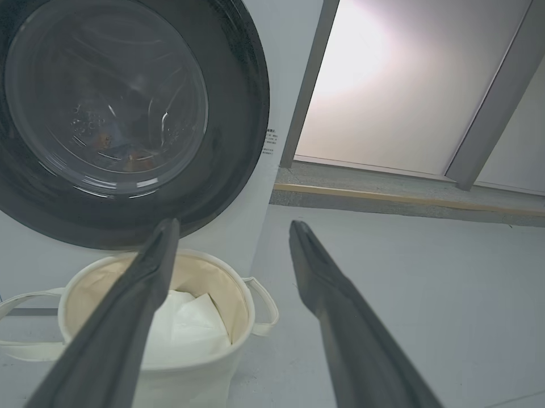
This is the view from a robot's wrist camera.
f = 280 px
The depth of the spot at pixel <395, 126> minus the depth of the spot at pixel <279, 344> comes out to 1.1 meters.
The depth of the spot at pixel <448, 174> minus the depth of the spot at pixel <413, 21> comes out to 0.6 meters.
The depth of the spot at pixel <453, 182> minus the depth of the spot at pixel <221, 308> comes out to 1.5 meters.
Seen from the camera, the spot at pixel <501, 114> lies at a depth of 1.8 meters.
The estimated distance from the spot at pixel <501, 114> to the spot at pixel <453, 182> is 0.5 meters.
